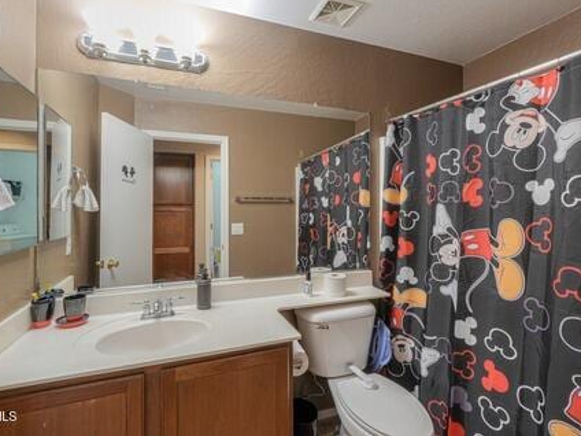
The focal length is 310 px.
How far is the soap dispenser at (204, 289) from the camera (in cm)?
153.7
